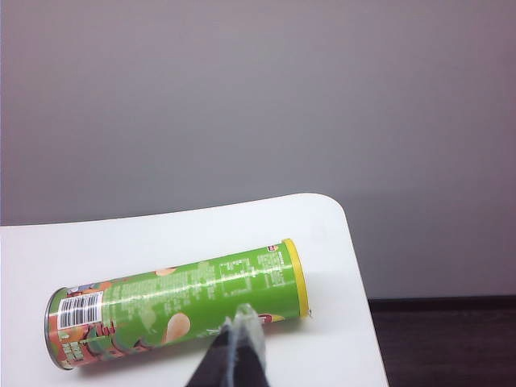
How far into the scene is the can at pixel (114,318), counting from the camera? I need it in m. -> about 0.289 m
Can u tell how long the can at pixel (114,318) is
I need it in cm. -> about 20.6 cm
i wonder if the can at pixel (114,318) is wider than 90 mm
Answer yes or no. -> no
